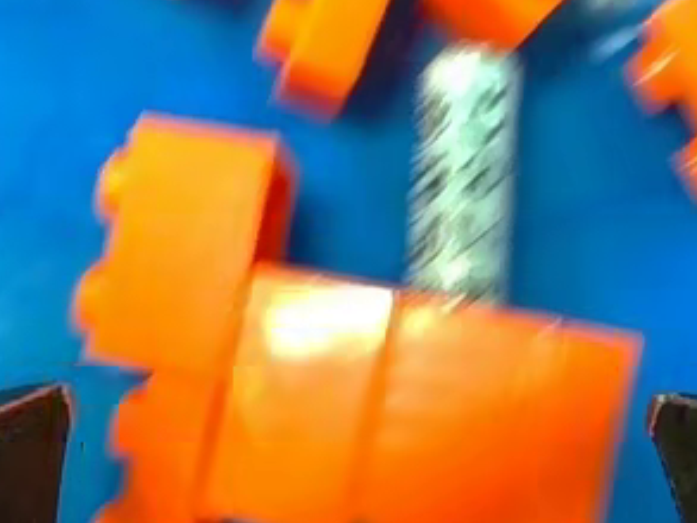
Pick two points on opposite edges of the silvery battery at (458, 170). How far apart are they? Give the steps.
True span ≈ 1.4 cm
Edge pixels: (414, 168), (511, 174)
Span in pixels = sqrt((511 - 414)^2 + (174 - 168)^2) = 97 px
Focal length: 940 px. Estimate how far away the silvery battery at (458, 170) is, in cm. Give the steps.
Distance from the camera = focal length * true span / span in pixels = 940 * 1.4 / 97 = 13.6 cm
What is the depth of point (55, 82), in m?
0.131
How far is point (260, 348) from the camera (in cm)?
11.2
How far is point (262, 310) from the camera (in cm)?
11.2
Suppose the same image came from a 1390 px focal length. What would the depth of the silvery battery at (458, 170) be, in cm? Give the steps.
Distance from the camera = focal length * true span / span in pixels = 1390 * 1.4 / 97 = 20.1 cm
